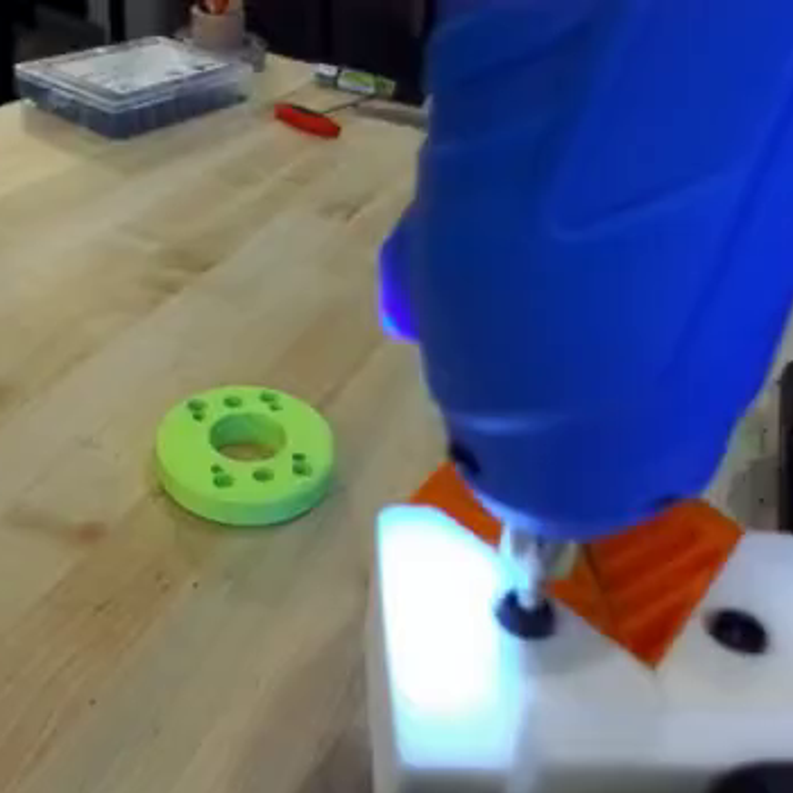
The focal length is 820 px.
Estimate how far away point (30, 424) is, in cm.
42.6
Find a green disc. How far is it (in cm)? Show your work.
Pixel: (243, 438)
Endpoints: (157, 455), (331, 455)
Apparent size = 331 - 157 = 174 px
Physical size ≈ 8.4 cm
Depth = focal length * physical size / apparent size = 820 * 8.4 / 174 = 39.6 cm
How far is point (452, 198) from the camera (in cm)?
8.6
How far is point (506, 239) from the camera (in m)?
0.082
